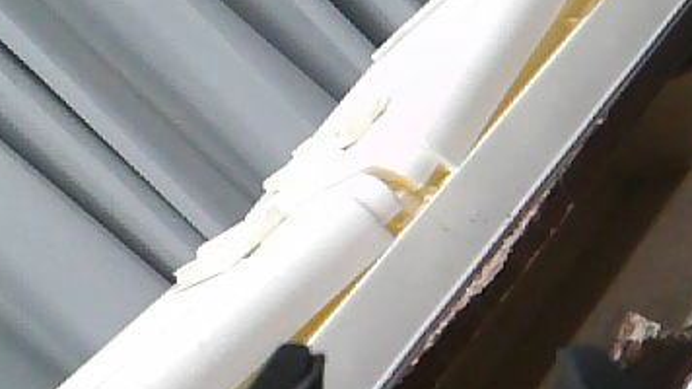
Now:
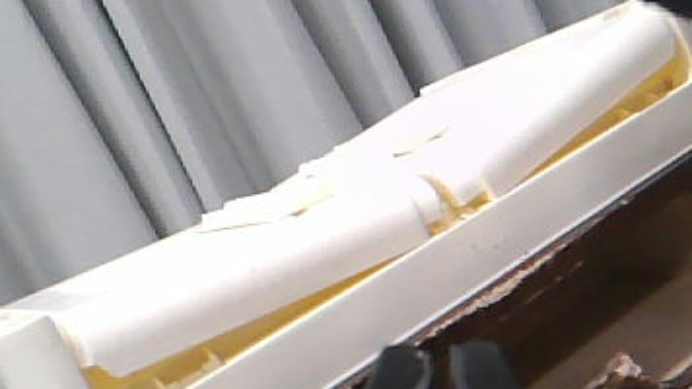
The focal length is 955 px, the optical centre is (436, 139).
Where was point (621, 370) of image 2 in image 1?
[635, 335]
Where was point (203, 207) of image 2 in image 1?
[208, 242]
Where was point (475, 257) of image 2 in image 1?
[451, 241]
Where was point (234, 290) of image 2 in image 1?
[189, 375]
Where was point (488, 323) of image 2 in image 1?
[489, 310]
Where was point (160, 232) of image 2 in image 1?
[174, 282]
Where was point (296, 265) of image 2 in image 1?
[252, 321]
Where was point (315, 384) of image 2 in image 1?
out of view
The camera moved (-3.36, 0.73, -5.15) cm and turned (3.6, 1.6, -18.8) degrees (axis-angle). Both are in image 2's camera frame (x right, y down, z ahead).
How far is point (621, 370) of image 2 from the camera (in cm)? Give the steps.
In image 1: (635, 335)
Lens distortion: small
Corrected for the turn = (635, 335) rotated by (-3.6, -1.6, 18.8) degrees = (527, 447)
Parallax in x = 527 - 621 = -94 px
Pixels from centre = 527 - 436 = 91 px
Depth = (focal length * move right - pixels from centre * move ahead) / parallax = (955 * (-3.36) - 91 * (-5.15)) / (-94) = (-3208.8 - (-468.65)) / (-94) = -2740.15 / (-94) = 29.2 cm
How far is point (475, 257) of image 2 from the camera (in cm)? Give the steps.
In image 1: (451, 241)
Lens distortion: small
Corrected for the turn = (451, 241) rotated by (-3.6, -1.6, 18.8) degrees = (381, 296)
Parallax in x = 381 - 475 = -94 px
Pixels from centre = 381 - 436 = -55 px
Depth = (focal length * move right - pixels from centre * move ahead) / parallax = (955 * (-3.36) - (-55) * (-5.15)) / (-94) = (-3208.8 - 283.25) / (-94) = -3492.05 / (-94) = 37.1 cm
